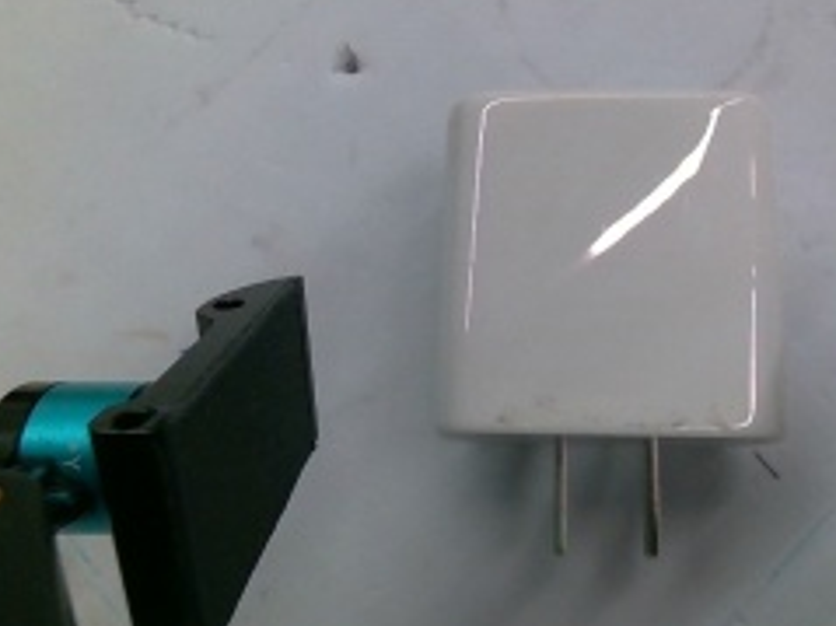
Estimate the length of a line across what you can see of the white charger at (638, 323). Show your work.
Actual size: about 4.6 cm
Opposite edges: (442, 323), (781, 323)
Size in the image = 781 - 442 = 339 px
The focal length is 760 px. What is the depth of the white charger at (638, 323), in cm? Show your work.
Distance from the camera = focal length * actual size / size in the image = 760 * 4.6 / 339 = 10.3 cm
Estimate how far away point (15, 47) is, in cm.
14.5
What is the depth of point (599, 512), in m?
0.121
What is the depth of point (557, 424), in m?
0.099
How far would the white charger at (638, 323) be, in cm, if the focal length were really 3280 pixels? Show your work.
Distance from the camera = focal length * actual size / size in the image = 3280 * 4.6 / 339 = 44.5 cm
